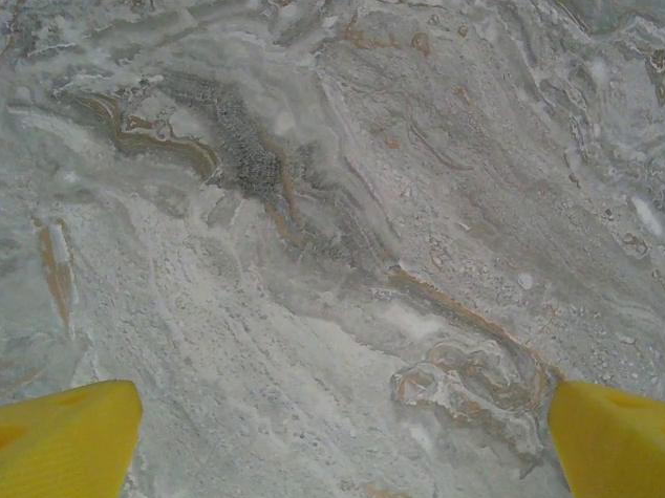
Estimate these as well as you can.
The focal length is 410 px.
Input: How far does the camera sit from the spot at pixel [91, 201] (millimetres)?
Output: 211 mm
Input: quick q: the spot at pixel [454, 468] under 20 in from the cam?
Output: Yes
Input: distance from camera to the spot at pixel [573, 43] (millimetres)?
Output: 296 mm
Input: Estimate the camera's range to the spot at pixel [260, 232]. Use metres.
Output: 0.227 m
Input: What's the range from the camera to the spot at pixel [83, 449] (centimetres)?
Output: 7.4 cm
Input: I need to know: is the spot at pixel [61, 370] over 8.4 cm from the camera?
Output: Yes
